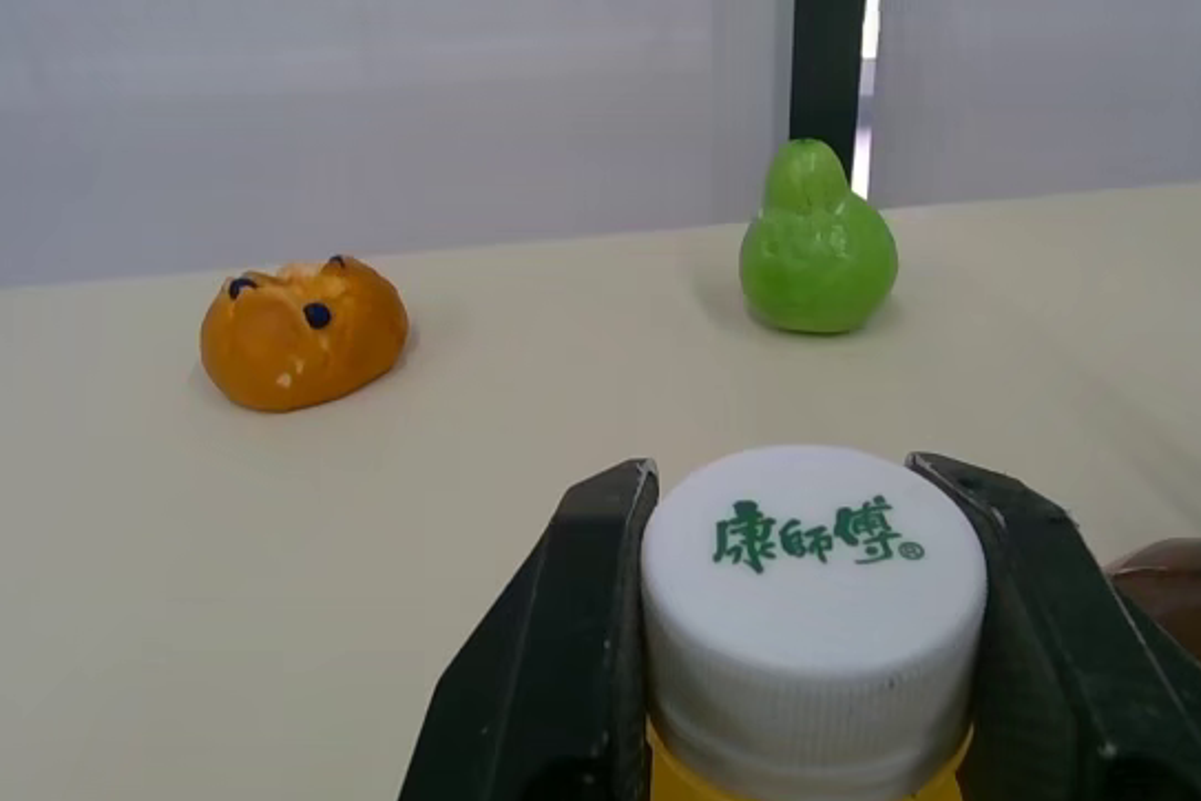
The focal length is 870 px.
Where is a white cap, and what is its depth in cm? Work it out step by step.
Location: (819, 578)
Opposite edges: (646, 629), (978, 629)
Size in pixels = 978 − 646 = 332 px
True size ≈ 2.7 cm
Distance from the camera = focal length × true size ÷ size in pixels = 870 × 2.7 ÷ 332 = 7.1 cm
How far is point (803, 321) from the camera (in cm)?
40.3
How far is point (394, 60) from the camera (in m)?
0.587
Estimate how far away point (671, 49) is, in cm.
63.1
